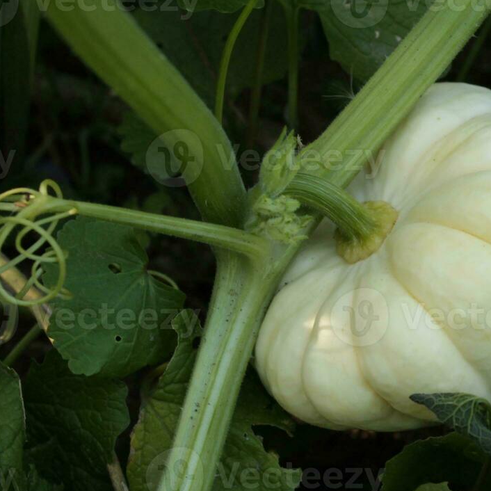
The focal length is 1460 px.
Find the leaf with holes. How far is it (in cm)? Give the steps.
Location: (110, 301)
Endpoints: (92, 220), (124, 375)
Size in the image = √((124 − 92)² + (375 − 220)²) = 158 px
Actual size ≈ 4.3 cm
Depth = focal length × actual size ÷ size in the image = 1460 × 4.3 ÷ 158 = 39.7 cm
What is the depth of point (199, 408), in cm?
37.0
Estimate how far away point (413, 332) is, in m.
0.375
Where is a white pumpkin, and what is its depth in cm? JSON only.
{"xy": [433, 274], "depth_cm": 37.7}
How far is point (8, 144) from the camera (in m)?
0.485
